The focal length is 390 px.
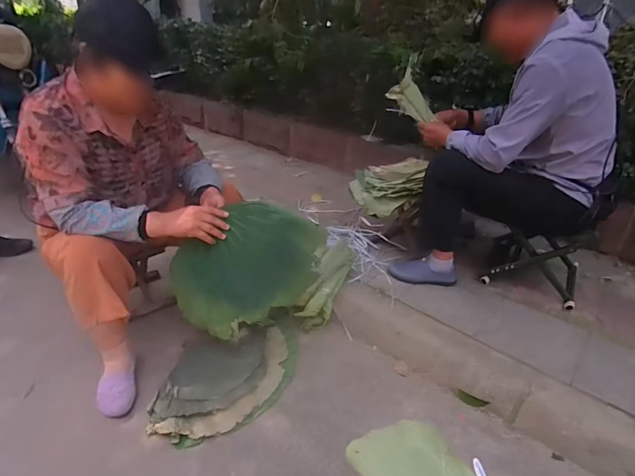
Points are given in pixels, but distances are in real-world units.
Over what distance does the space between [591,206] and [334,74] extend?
5.215ft

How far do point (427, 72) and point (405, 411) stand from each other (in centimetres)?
155.9

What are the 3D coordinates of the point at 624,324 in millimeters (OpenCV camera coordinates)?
(1065, 300, 1267)

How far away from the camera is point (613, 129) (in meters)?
1.10

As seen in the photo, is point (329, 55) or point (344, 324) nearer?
point (344, 324)

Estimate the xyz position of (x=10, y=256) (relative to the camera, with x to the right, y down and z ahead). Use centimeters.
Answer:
(-134.9, 8.4, 178.6)

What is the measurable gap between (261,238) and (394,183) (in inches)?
25.57

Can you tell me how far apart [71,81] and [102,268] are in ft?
1.55

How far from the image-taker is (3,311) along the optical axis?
4.790 feet

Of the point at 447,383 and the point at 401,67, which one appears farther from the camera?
the point at 401,67

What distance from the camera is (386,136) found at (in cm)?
236.2

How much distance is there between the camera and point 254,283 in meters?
1.15

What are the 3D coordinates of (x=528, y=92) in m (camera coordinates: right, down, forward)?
(0.597, -0.408, 1.074)

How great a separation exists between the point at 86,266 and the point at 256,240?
1.395ft

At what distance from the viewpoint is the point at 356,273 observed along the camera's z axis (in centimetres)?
156.9

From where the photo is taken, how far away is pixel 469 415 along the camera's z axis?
3.487 ft

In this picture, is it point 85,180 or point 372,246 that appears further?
point 372,246

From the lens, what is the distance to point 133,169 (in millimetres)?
1150

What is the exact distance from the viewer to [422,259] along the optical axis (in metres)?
1.50

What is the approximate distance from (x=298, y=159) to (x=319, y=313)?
1.71 meters

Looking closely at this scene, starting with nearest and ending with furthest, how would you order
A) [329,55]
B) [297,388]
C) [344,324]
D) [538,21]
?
[297,388], [344,324], [538,21], [329,55]

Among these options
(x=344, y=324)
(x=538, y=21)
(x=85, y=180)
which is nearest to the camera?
(x=85, y=180)

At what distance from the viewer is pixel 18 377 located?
3.983ft
